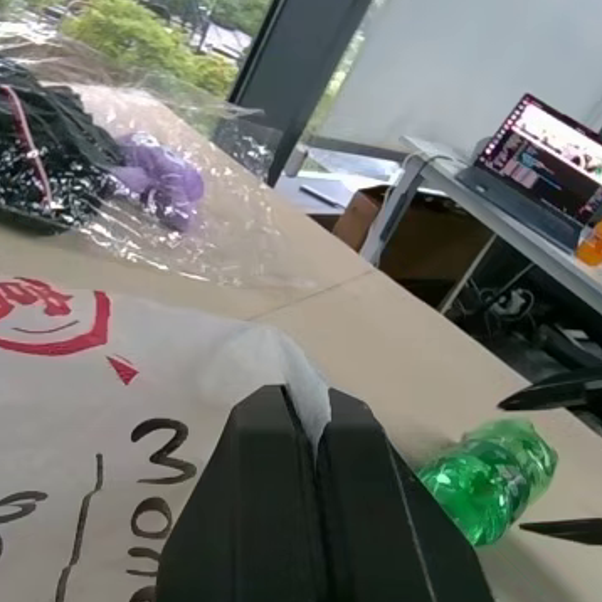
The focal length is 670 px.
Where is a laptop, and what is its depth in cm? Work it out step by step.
Position in the image: (547, 170)
Opposite edges: (495, 135), (600, 205)
Span in pixels = √((600 - 495)² + (205 - 135)²) = 126 px
Physical span ≈ 25.7 cm
Depth = focal length · physical span / span in pixels = 670 · 25.7 / 126 = 136.7 cm
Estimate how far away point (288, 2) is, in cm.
120.7
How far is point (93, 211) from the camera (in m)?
0.437
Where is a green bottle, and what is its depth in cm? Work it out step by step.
Position in the image: (490, 475)
Opposite edges: (465, 437), (523, 511)
Span in pixels = √((523 - 465)² + (511 - 437)²) = 94 px
Physical span ≈ 4.9 cm
Depth = focal length · physical span / span in pixels = 670 · 4.9 / 94 = 34.9 cm
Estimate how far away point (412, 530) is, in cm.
6.7
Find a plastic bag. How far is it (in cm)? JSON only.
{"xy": [64, 142], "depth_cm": 43.2}
